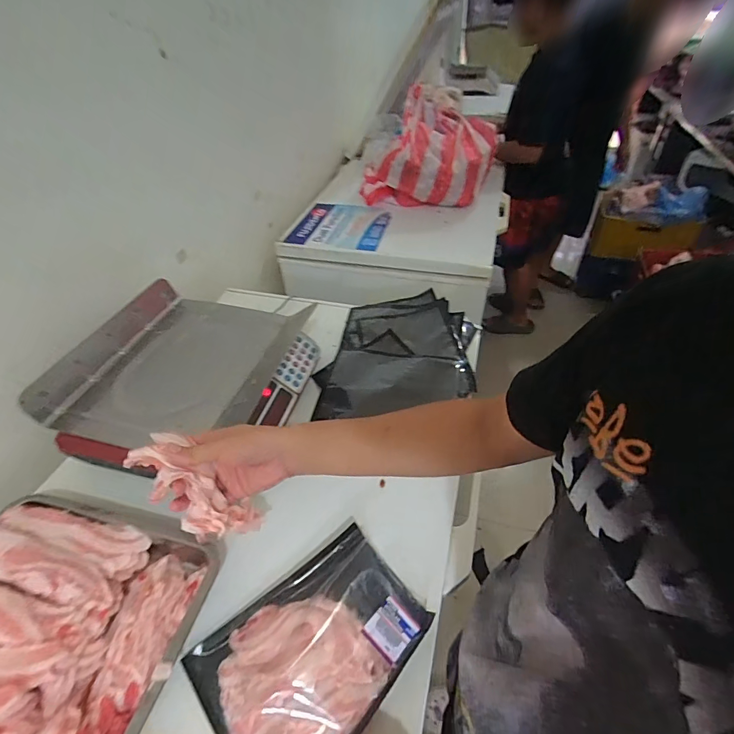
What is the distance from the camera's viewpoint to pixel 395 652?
0.460m

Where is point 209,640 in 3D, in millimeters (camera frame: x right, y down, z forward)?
(-188, 326, 484)

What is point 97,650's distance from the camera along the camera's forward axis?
0.473 metres

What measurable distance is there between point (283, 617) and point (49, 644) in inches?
9.80

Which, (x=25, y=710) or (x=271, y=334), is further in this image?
(x=271, y=334)

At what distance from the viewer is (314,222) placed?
50.96 inches

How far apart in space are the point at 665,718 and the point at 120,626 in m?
0.529

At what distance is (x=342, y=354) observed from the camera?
842 millimetres

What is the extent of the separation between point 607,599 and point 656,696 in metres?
0.050

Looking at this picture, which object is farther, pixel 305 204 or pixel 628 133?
pixel 628 133

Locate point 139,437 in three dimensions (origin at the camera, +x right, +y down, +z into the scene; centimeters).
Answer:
(-33.0, 10.2, 59.0)

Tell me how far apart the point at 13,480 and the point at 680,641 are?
83.7 centimetres

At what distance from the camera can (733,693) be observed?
186mm

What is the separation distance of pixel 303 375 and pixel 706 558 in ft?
2.072

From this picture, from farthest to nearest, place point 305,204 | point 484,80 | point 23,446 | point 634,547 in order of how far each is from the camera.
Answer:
point 484,80 > point 305,204 > point 23,446 > point 634,547

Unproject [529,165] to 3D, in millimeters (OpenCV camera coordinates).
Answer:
(589, -728, 1468)

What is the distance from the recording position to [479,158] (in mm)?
1184

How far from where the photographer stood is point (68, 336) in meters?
0.770

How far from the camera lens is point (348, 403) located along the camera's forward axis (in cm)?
75.5

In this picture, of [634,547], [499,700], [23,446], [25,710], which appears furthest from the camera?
[23,446]

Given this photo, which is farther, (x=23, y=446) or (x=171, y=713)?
(x=23, y=446)

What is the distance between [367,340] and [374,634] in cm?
54.5

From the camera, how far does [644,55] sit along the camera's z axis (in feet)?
5.378
